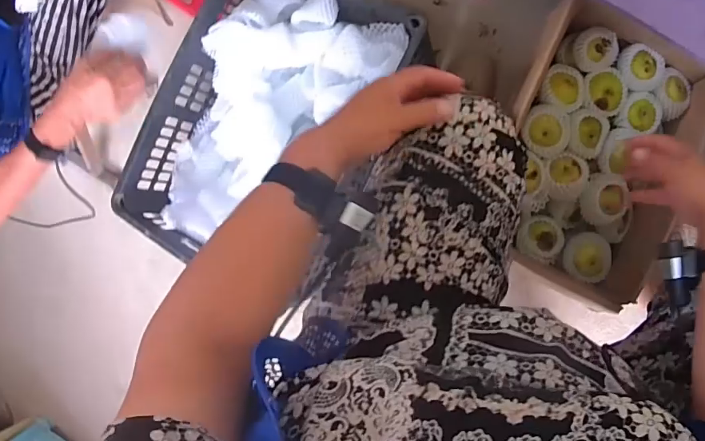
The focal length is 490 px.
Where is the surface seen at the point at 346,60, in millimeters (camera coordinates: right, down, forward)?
(-8, -235, 698)

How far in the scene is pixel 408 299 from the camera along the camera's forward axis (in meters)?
0.445

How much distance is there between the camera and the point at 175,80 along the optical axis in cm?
72.1

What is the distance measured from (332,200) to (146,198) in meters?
0.488

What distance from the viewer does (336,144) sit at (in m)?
0.419

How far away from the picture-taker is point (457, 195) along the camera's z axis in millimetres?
440

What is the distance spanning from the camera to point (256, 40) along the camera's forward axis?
0.740 m

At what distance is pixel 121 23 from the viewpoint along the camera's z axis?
1.918ft

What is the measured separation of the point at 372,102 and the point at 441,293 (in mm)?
187

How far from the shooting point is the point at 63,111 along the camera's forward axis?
0.547 m

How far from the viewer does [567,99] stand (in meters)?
0.707

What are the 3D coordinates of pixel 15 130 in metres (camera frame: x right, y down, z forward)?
(-0.575, -0.133, 0.683)

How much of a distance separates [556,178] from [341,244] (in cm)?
44.3

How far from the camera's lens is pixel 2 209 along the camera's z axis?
1.916 ft

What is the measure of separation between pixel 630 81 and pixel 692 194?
34.4 cm

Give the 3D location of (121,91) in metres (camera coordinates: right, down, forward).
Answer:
(-0.303, -0.161, 0.572)
